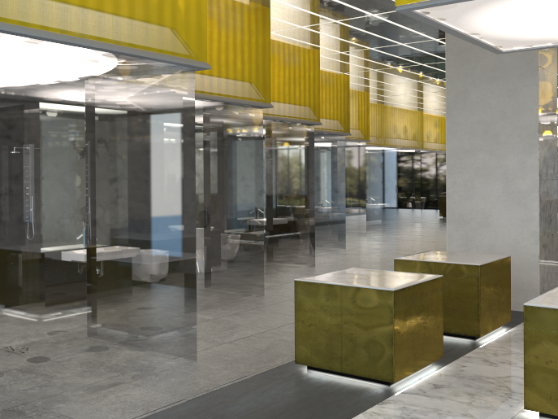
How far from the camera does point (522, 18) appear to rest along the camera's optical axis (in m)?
8.09

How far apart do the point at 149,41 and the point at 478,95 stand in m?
7.61

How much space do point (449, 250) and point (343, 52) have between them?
7920 millimetres

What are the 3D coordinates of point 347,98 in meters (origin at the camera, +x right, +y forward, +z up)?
(2.24, 24.06, 3.75)

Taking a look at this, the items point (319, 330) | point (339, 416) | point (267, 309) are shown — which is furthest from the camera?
point (267, 309)

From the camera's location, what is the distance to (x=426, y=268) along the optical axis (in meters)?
11.1

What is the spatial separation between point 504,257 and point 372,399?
475 centimetres

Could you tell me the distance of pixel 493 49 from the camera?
9855 mm

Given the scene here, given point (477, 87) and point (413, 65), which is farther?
point (413, 65)

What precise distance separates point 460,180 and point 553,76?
8.53 ft

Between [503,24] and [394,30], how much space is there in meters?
8.90

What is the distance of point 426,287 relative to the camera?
901 cm

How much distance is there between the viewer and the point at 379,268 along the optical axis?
19327 mm

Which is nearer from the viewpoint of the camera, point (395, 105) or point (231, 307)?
point (231, 307)

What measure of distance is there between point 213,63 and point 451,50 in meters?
4.62

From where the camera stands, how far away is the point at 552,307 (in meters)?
7.32

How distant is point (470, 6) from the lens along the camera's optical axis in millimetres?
7411

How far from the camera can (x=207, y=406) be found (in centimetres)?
741

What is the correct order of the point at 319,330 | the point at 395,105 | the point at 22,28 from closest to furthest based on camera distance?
the point at 22,28 < the point at 319,330 < the point at 395,105

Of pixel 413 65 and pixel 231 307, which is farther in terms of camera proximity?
pixel 413 65

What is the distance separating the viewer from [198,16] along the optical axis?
350 inches

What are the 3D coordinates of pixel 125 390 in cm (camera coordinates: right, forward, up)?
(-176, 781, -206)

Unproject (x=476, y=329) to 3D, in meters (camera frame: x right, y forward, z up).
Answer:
(2.79, 10.77, -1.73)
